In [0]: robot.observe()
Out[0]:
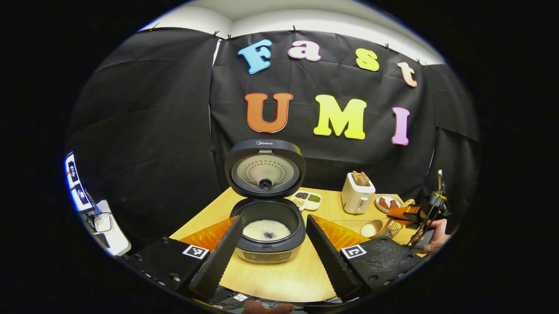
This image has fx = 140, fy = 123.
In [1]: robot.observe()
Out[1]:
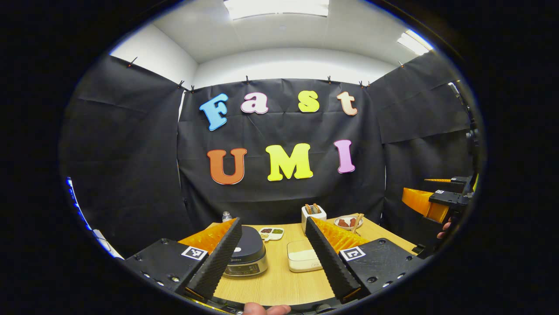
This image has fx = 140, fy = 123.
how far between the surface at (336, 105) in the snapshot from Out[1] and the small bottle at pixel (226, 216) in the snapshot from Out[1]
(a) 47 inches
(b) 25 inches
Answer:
(a)
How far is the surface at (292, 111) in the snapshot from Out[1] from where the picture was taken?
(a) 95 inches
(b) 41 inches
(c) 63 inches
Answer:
(b)
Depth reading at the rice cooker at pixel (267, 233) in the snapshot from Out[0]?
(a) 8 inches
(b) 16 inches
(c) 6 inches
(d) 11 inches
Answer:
(b)
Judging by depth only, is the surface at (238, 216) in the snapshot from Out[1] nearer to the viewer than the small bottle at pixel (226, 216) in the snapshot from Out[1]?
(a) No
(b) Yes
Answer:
(a)
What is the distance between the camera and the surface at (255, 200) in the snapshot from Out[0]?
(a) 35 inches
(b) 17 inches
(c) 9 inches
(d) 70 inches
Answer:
(b)
